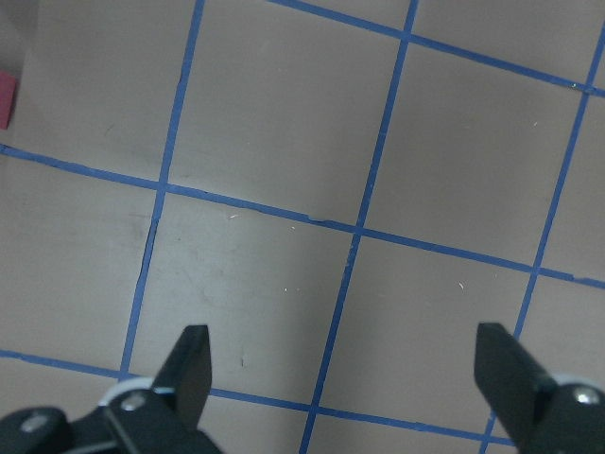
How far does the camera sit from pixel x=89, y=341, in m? ~0.528 metres
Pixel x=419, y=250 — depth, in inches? ~22.1 inches
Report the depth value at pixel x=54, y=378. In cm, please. ~52.8 centimetres
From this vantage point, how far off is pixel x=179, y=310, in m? ~0.536 metres
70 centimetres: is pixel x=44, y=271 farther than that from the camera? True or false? false
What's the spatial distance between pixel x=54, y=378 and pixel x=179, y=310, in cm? ~16.8 centimetres
